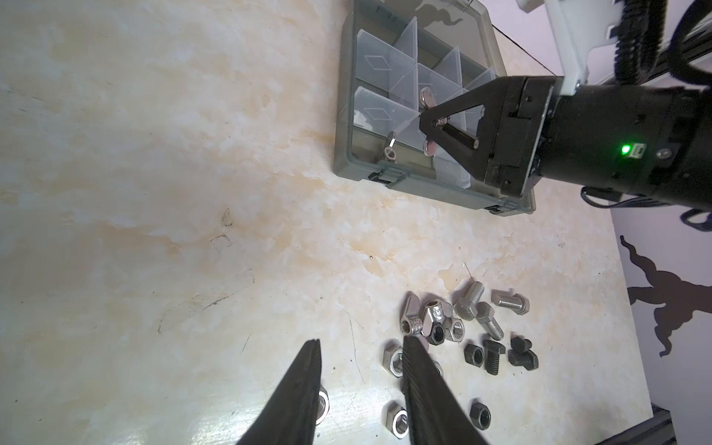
1. Which side of the black nut @ (480, 418) do I put my fingers on to slide it farther from the gripper, left or right, in the camera view?
Left
2. Suppose the planner flips the frame vertically. Which side, left or right, holds the black nut @ (480, 418)?
Right
